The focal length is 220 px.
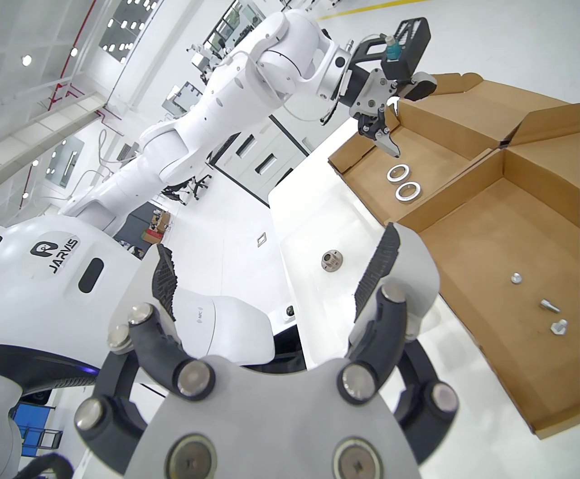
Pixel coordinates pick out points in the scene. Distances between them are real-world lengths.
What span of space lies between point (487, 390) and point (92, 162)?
7.164 m

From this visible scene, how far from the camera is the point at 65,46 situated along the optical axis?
4.023 meters

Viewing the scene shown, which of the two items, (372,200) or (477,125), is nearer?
(477,125)

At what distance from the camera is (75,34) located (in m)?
3.999

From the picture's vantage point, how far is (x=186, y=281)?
10.993ft

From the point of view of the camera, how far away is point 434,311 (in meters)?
0.332

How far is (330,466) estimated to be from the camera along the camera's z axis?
4.4 centimetres

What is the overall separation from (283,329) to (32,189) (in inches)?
272.21

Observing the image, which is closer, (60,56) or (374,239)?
(374,239)

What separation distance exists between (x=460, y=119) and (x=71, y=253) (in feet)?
2.453

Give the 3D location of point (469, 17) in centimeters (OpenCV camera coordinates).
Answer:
(158.4, -173.2, 146.9)

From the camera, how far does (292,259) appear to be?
0.648 metres

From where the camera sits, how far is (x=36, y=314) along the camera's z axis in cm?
28.4

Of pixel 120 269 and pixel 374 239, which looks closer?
pixel 120 269

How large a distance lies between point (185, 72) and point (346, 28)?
348.4 centimetres

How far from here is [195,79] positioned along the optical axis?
480.1 cm

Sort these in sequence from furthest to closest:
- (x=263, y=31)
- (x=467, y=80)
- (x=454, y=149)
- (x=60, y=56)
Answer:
(x=60, y=56) > (x=467, y=80) > (x=454, y=149) > (x=263, y=31)

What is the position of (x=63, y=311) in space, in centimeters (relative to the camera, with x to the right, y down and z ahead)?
(-30.7, 11.6, 30.8)

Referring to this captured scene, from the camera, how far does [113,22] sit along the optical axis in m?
4.160

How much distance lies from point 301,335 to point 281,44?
55.1 centimetres

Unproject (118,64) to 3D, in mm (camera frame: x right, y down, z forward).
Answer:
(-3468, -3769, 4655)

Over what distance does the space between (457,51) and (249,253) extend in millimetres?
2491

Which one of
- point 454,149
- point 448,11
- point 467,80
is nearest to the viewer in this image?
point 454,149
